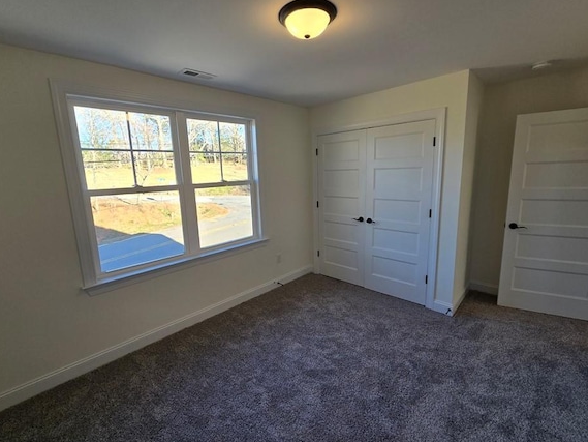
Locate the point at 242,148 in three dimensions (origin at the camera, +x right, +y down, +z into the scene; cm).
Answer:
(-61, -84, 306)

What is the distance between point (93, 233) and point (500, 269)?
13.2ft

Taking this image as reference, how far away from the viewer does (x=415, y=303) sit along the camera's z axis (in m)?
3.06

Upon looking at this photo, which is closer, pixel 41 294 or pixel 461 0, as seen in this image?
pixel 461 0

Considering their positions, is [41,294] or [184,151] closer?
[41,294]

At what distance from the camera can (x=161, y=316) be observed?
248 cm

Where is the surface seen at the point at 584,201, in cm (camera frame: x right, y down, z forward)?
(264, -18, 254)

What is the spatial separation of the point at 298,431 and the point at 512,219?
2846 millimetres

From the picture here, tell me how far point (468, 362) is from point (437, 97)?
7.61 ft

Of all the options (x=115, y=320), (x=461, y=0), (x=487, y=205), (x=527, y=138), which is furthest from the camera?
(x=487, y=205)

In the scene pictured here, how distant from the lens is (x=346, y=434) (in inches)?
61.4

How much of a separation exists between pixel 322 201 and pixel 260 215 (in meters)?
0.98

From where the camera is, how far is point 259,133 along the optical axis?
10.1 feet

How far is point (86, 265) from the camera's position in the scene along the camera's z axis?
6.53ft

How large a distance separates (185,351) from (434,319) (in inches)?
94.4

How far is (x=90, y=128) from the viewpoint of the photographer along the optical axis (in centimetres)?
201

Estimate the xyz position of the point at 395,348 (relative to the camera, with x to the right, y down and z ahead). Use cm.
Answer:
(85, 108, 232)

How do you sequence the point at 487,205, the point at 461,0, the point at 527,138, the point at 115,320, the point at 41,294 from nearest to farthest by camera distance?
the point at 461,0
the point at 41,294
the point at 115,320
the point at 527,138
the point at 487,205

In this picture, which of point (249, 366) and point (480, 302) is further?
point (480, 302)

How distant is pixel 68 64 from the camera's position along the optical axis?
1.81 meters

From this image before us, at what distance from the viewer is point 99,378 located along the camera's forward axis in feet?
6.56

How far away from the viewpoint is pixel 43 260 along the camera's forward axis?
1.82m

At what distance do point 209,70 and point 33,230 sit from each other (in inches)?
69.4
